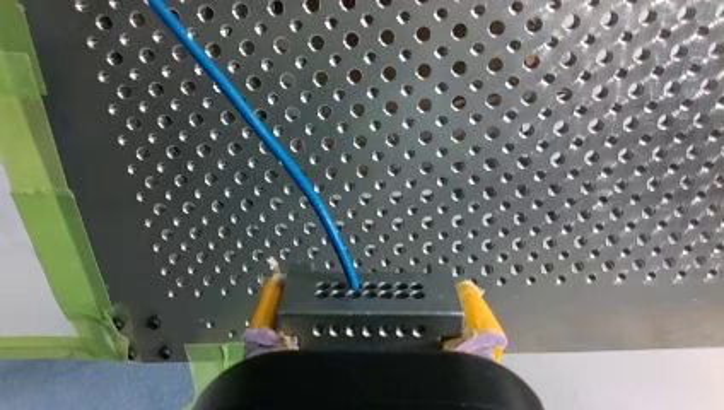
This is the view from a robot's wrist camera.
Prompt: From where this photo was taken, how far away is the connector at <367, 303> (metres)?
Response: about 0.115m

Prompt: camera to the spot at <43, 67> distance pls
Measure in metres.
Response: about 0.309m

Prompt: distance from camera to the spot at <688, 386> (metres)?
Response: about 0.400m

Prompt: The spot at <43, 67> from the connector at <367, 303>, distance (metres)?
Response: about 0.295m

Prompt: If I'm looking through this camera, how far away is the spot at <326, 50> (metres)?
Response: about 0.294m

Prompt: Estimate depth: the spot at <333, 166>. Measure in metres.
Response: about 0.328m

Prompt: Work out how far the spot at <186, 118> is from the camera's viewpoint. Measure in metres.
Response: about 0.318m

